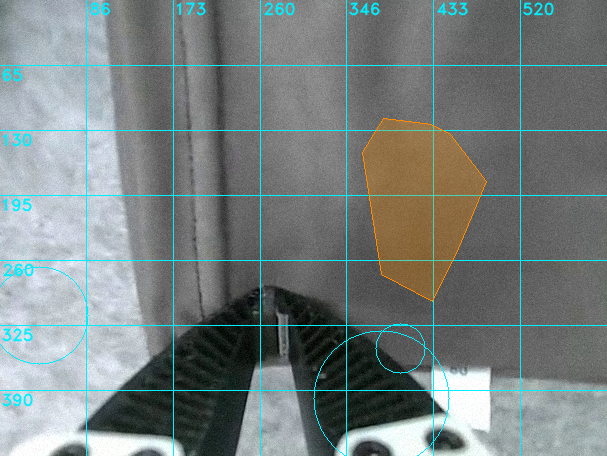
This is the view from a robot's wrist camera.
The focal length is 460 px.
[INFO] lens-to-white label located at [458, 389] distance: 131 mm
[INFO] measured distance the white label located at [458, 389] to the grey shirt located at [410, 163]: 67 mm
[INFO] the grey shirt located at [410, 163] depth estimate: 107 mm
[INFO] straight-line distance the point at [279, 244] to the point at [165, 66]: 48 mm
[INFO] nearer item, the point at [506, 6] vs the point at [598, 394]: the point at [506, 6]
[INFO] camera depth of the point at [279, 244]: 115 mm
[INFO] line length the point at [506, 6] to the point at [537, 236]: 53 mm
